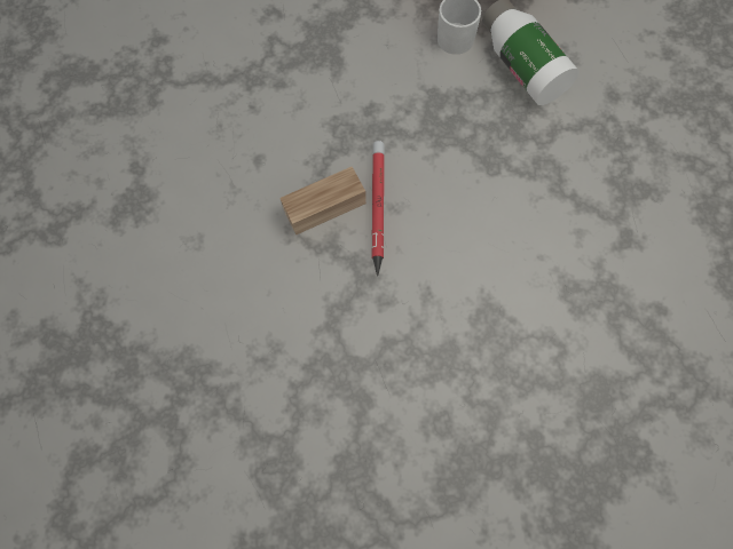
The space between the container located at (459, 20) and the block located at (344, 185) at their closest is 16.0 cm.
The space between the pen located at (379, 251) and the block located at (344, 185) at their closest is 0.5 cm.
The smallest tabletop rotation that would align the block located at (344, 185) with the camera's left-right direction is 26 degrees.
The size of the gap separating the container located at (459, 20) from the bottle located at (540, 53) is 0.5 cm.
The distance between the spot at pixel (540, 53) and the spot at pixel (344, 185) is 20.7 cm.
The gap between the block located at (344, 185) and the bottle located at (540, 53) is 17.4 cm.
